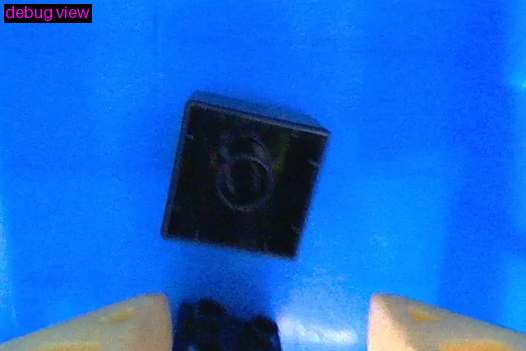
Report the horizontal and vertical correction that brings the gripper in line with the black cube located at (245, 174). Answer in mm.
5 to the left / 24 up

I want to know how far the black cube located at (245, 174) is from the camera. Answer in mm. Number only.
100

